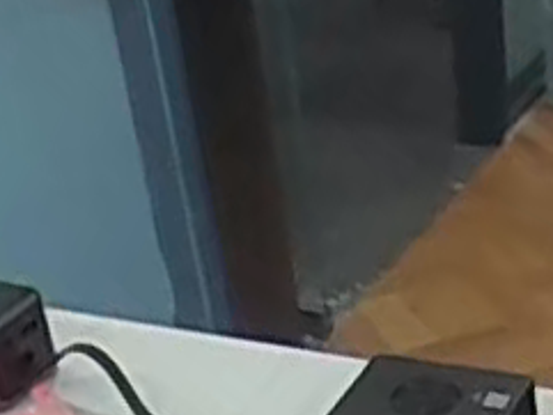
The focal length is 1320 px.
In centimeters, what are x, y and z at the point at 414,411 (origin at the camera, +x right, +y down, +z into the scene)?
(5.7, 8.5, 54.4)

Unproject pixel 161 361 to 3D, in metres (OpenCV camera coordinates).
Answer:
(-0.059, 0.079, 0.678)

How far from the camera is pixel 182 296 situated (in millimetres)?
1817

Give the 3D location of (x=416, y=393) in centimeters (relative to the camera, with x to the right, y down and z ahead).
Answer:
(5.9, 7.9, 55.3)

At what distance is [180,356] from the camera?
0.69 metres

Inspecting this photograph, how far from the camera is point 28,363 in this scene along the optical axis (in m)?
0.70

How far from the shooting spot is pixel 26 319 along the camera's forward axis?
0.69 m

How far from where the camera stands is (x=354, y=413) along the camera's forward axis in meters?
0.55

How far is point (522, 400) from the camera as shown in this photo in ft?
1.80

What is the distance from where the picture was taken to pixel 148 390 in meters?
0.65

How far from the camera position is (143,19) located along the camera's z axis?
163.1 centimetres

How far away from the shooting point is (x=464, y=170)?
2933 mm
